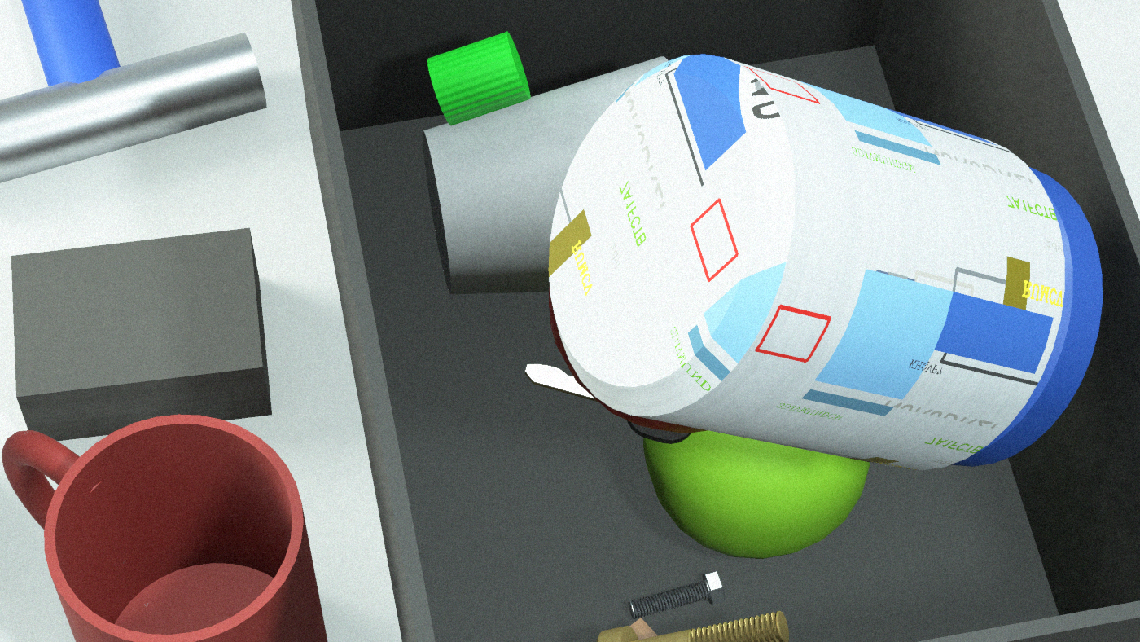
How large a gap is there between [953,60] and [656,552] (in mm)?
176

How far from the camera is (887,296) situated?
61.2cm

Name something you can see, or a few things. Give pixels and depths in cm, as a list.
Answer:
- block [139,333]: 82.9 cm
- jar [819,272]: 59.9 cm

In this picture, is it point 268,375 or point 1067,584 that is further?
point 268,375

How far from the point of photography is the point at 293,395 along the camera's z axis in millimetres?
852

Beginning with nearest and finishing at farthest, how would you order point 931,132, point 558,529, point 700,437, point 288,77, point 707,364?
point 707,364 < point 931,132 < point 700,437 < point 558,529 < point 288,77

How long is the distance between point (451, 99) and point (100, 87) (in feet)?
0.445

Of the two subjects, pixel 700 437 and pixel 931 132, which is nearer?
pixel 931 132

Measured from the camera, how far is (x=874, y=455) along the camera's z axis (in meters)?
0.658

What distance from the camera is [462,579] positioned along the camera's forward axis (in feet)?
2.670

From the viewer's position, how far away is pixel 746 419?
2.042 feet

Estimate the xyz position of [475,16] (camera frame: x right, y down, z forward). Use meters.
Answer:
(-0.031, -0.098, 0.864)

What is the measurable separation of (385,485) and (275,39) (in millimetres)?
292

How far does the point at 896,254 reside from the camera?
24.13 inches

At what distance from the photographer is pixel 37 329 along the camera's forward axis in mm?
830

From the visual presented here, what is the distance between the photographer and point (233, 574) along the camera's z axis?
814 mm

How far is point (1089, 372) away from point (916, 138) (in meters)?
0.127

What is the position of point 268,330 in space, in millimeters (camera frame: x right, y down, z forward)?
(-98, 3, 864)
